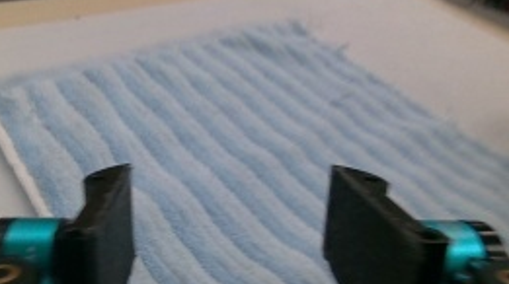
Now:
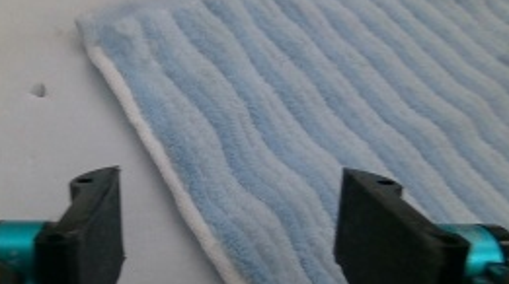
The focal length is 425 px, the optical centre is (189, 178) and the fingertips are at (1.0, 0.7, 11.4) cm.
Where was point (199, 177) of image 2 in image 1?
[61, 200]
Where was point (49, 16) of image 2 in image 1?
out of view
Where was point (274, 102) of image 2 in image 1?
[134, 143]
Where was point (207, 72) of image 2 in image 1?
[78, 124]
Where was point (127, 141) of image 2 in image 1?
[5, 178]
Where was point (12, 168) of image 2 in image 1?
out of view
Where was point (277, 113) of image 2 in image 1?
[136, 151]
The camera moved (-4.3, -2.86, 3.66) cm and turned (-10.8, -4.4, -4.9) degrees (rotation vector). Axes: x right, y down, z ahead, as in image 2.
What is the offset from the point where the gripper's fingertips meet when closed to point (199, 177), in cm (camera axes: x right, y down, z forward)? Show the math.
Same point in image 1: (61, 200)
Lens distortion: small
Corrected for the turn = (61, 200) rotated by (10.8, 4.4, 4.9) degrees = (97, 110)
Shift in x = 97 − 199 = -102 px
Pixels from centre = 97 − 189 = -92 px
Depth = (focal length × move right − pixels from centre × move ahead) ÷ shift = (425 × (-4.3) − (-92) × 3.66) ÷ (-102) = (-1827.5 − (-336.72)) ÷ (-102) = -1490.78 ÷ (-102) = 14.6 cm
Right of the camera = (x − centre x) × depth ÷ focal length = (199 − 189) × 14.6 ÷ 425 = 0.3 cm
Down from the camera = (y − centre y) × depth ÷ focal length = (177 − 178) × 14.6 ÷ 425 = 0.0 cm
Offset = (right, down, depth) − fingertips = (0.3, 0.0, 14.6) − (1.0, 0.7, 11.4) = (-0.7, -0.7, 3.2) cm
Would the fingertips close on that exact spot? no
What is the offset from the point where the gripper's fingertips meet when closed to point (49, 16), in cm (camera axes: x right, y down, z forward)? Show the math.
Same point in image 1: out of view, so can't triangulate
Estimated depth ≈ 18.1 cm
Right of the camera = (x − centre x) × depth ÷ focal length = (49 − 189) × 18.1 ÷ 425 = -6.0 cm
Down from the camera = (y − centre y) × depth ÷ focal length = (16 − 178) × 18.1 ÷ 425 = -6.9 cm
Offset = (right, down, depth) − fingertips = (-6.0, -6.9, 18.1) − (1.0, 0.7, 11.4) = (-7.0, -7.6, 6.7) cm
Would the fingertips close on that exact spot? no
